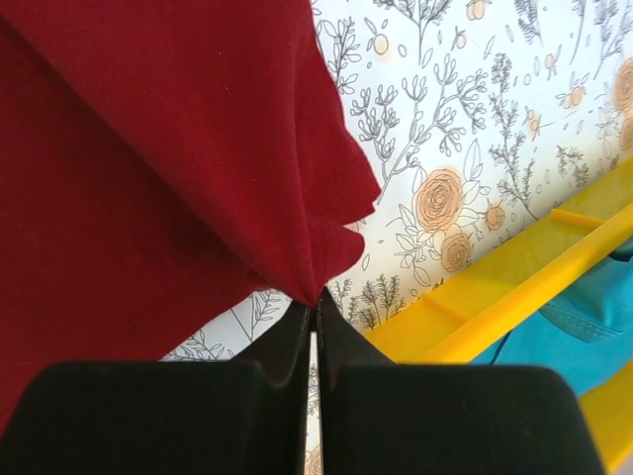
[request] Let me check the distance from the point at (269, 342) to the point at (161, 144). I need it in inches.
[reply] 3.1
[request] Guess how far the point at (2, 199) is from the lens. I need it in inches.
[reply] 5.1
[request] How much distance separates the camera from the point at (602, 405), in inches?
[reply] 14.7
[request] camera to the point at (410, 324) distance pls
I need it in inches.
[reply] 9.0
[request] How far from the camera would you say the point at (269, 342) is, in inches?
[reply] 3.5
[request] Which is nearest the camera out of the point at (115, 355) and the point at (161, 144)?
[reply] point at (161, 144)
